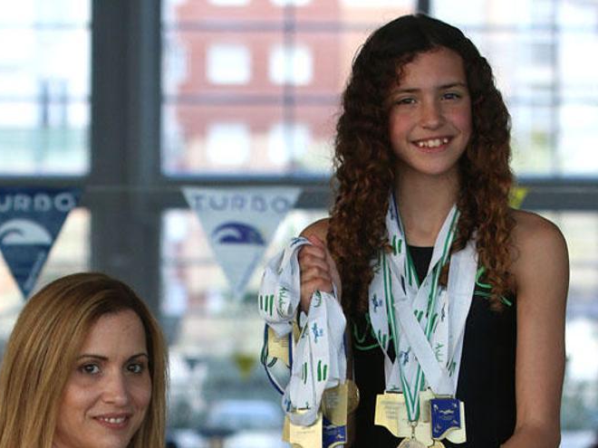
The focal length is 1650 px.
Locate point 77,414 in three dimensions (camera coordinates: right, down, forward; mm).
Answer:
(-380, 326, 2816)

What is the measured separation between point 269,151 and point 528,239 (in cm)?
666

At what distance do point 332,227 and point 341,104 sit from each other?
275 millimetres

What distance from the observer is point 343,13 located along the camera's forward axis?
9959 millimetres

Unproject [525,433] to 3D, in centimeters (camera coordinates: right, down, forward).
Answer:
(44, 41, 319)

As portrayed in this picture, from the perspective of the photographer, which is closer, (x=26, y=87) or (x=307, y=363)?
(x=307, y=363)

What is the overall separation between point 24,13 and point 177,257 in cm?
174

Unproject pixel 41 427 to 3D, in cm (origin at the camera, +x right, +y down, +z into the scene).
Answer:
(-43, 34, 276)

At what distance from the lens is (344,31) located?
9936 mm

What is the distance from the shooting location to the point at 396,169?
340 cm

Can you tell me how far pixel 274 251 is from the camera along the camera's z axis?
9.98m

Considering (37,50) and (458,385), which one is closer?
(458,385)

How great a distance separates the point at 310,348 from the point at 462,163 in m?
0.59

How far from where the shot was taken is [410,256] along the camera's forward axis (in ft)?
11.1

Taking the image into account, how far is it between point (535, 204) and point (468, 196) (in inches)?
225

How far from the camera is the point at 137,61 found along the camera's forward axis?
9.53 metres

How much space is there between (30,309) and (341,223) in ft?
2.77

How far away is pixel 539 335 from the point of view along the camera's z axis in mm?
3258

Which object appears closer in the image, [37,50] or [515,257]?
[515,257]

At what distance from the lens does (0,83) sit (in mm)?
9948

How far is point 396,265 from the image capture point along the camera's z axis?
11.0 feet
